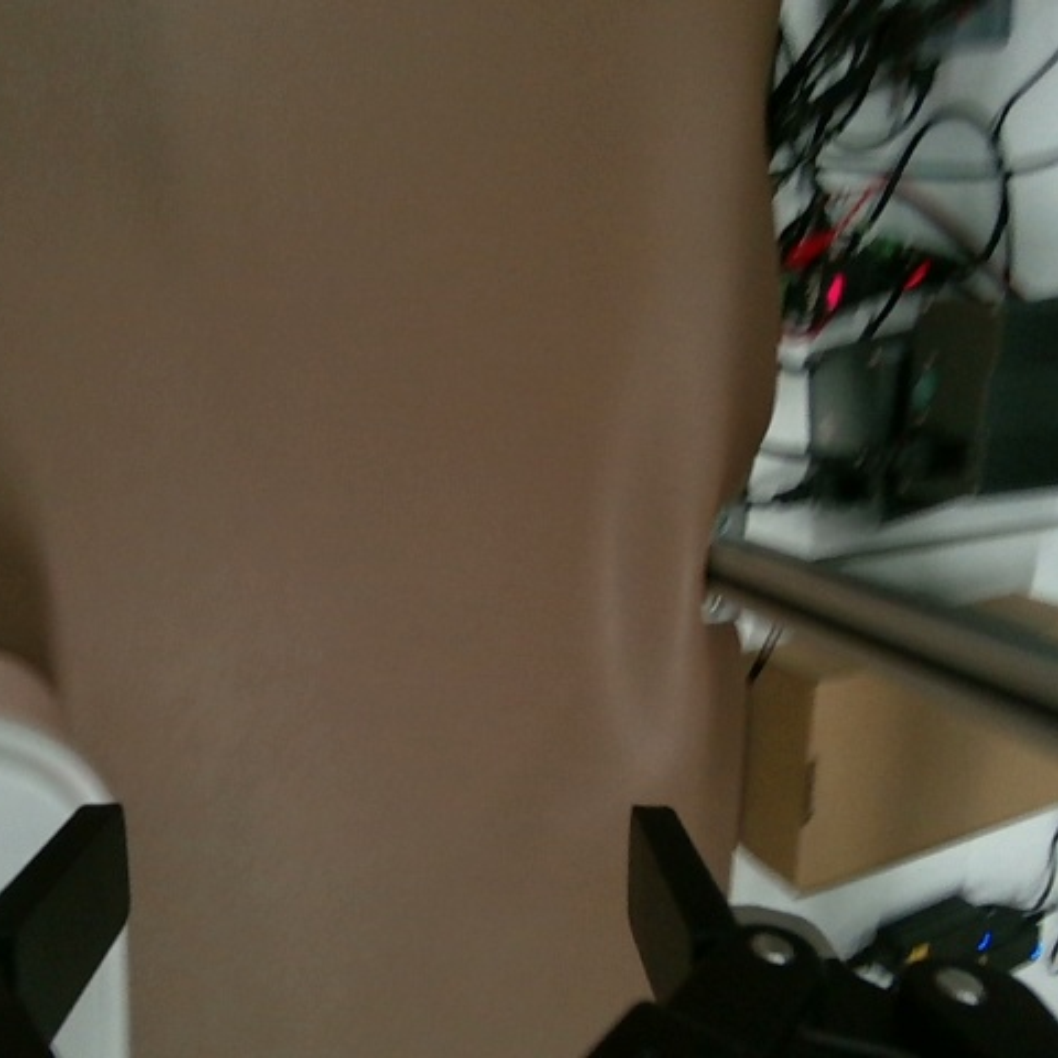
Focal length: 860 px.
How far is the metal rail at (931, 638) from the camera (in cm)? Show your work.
True size ≈ 3.9 cm
Opposite edges: (915, 676), (947, 604)
Size in pixels = sqrt((947 - 915)^2 + (676 - 604)^2) = 79 px
Distance from the camera = focal length * true size / size in pixels = 860 * 3.9 / 79 = 42.5 cm
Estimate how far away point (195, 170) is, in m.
0.400
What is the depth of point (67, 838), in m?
0.135
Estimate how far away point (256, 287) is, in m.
0.422
